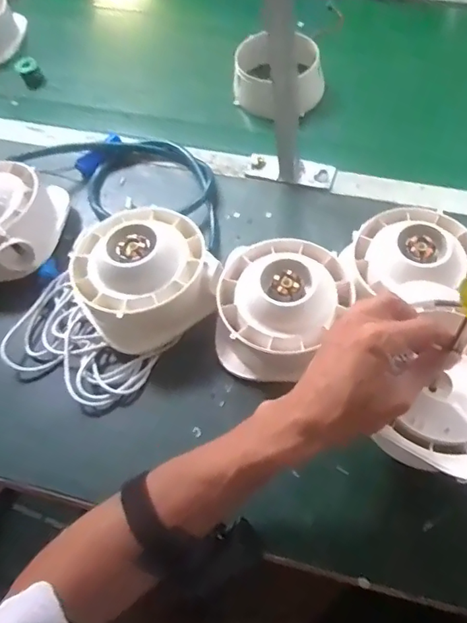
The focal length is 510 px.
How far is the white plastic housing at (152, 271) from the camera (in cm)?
52.2
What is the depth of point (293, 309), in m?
0.461
